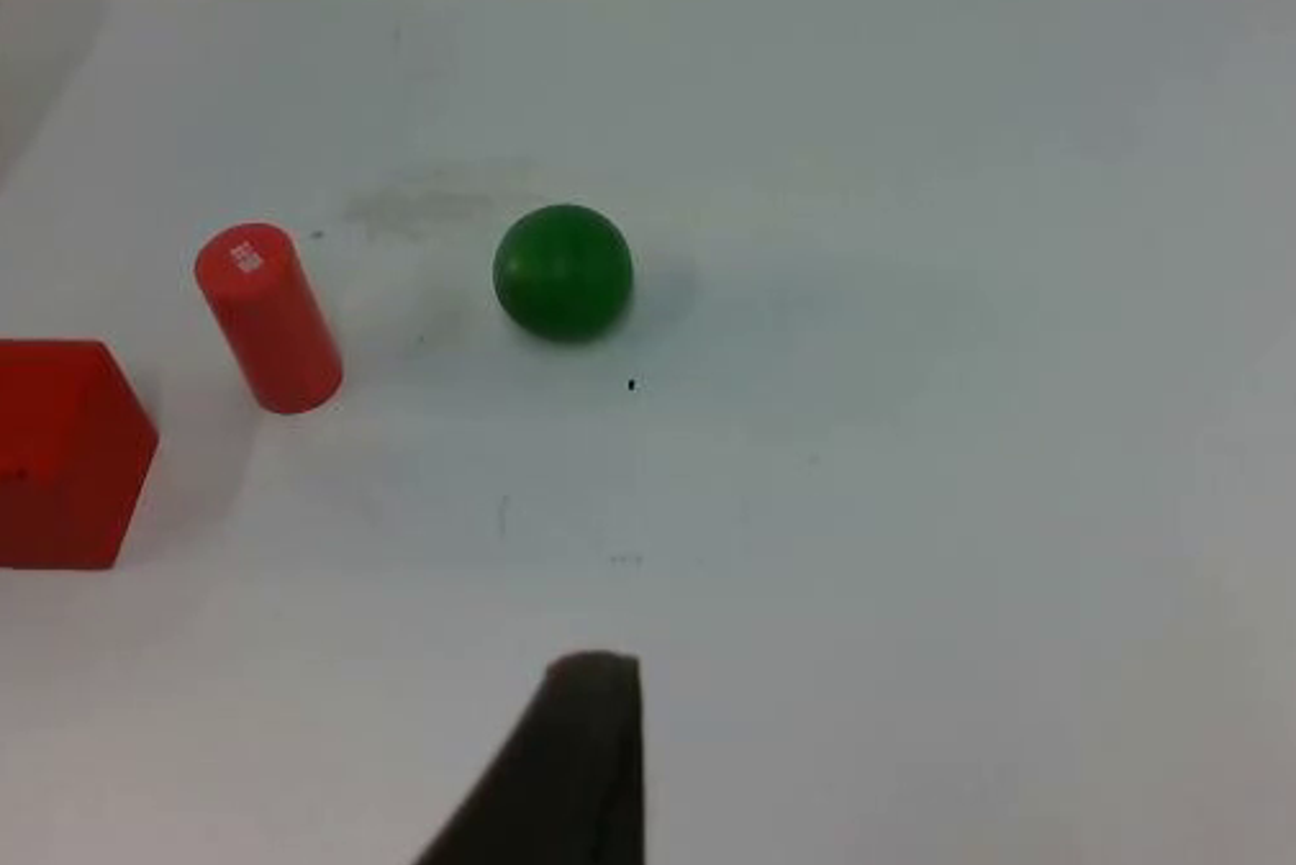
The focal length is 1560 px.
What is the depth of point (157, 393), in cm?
50.2
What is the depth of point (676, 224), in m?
0.538
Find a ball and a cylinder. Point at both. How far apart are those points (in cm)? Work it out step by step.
Ball: at (563, 273), depth ~ 48.2 cm
Cylinder: at (270, 319), depth ~ 45.9 cm
Difference across the image ~ 8.4 cm
Depth difference = 48.2 - 45.9 = 2.3 cm
Distance = sqrt(difference across the image**2 + depth difference**2) = sqrt(8.4**2 + 2.3**2) = 8.7 cm
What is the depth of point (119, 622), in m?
0.448
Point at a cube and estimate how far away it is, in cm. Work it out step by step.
Pixel: (19, 453)
Edges: (24, 340), (24, 568)
Apparent size = 568 - 340 = 228 px
Real size ~ 6.6 cm
Distance = focal length * real size / apparent size = 1560 * 6.6 / 228 = 45.2 cm
